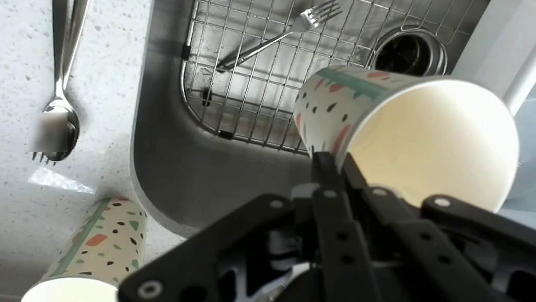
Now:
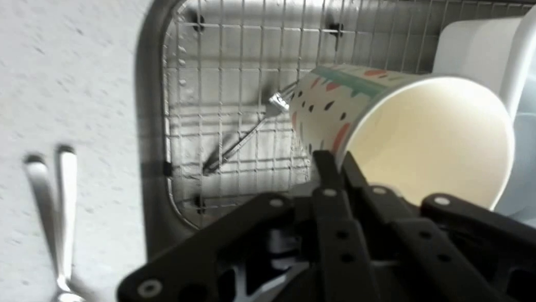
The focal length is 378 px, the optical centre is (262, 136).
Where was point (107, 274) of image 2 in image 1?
[100, 96]
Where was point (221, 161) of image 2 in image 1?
[237, 62]
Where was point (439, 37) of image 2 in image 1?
[490, 0]
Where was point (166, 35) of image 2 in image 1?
out of view
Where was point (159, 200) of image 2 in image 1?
[169, 81]
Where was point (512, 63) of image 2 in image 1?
out of view
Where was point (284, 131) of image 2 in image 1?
[305, 52]
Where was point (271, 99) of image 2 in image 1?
[302, 14]
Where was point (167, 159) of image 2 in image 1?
[188, 43]
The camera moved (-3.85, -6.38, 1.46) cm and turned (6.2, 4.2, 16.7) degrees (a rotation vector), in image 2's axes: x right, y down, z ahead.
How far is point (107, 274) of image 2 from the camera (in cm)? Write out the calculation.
Same point in image 1: (100, 96)
Lens distortion: small
Corrected for the turn = (100, 96) rotated by (-6.2, -4.2, -16.7) degrees = (67, 190)
Shift in y = 190 − 274 = -84 px
Pixels from centre = 190 − 136 = 54 px
Depth = (focal length × move down − pixels from centre × move ahead) ÷ shift = (378 × (-6.38) − 54 × 1.46) ÷ (-84) = (-2411.64 − 78.84) ÷ (-84) = -2490.48 ÷ (-84) = 29.6 cm
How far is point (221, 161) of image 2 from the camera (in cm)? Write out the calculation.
Same point in image 1: (237, 62)
Lens distortion: small
Corrected for the turn = (237, 62) rotated by (-6.2, -4.2, -16.7) degrees = (196, 117)
Shift in y = 117 − 161 = -44 px
Pixels from centre = 117 − 136 = -19 px
Depth = (focal length × move down − pixels from centre × move ahead) ÷ shift = (378 × (-6.38) − (-19) × 1.46) ÷ (-44) = (-2411.64 − (-27.74)) ÷ (-44) = -2383.9 ÷ (-44) = 54.2 cm
